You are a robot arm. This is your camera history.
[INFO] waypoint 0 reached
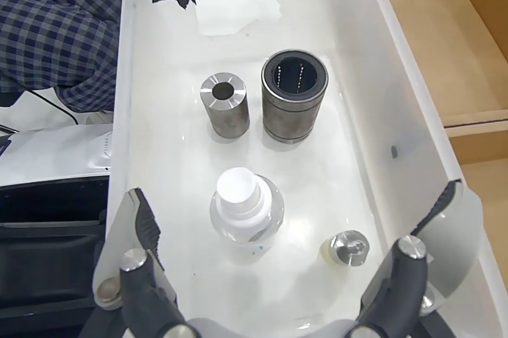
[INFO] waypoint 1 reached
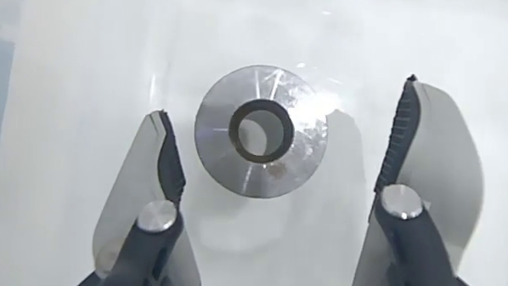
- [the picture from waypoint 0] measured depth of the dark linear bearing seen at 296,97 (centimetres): 18.4
